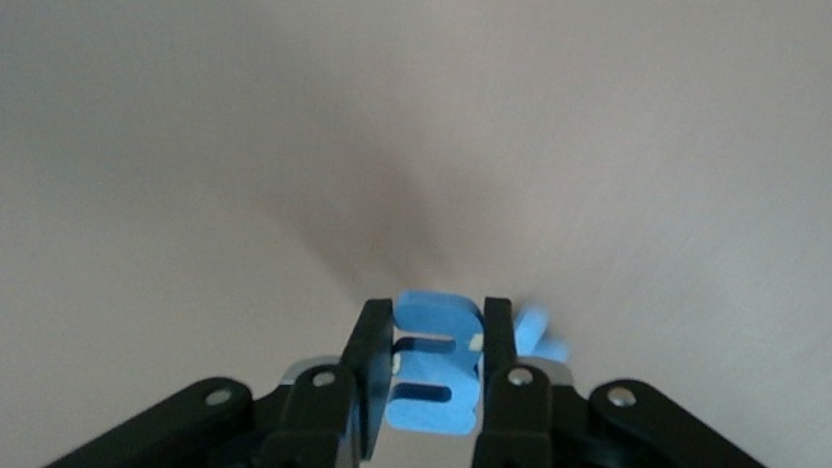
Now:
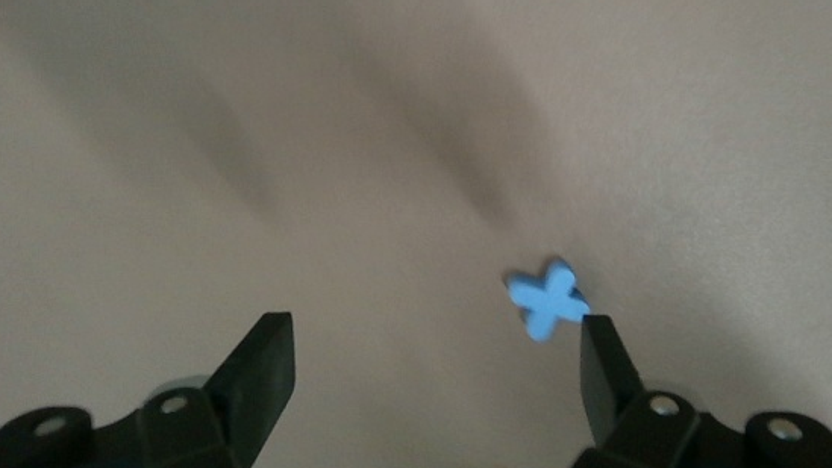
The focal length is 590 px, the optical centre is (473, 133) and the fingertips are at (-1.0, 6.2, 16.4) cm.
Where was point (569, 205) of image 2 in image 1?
[535, 251]
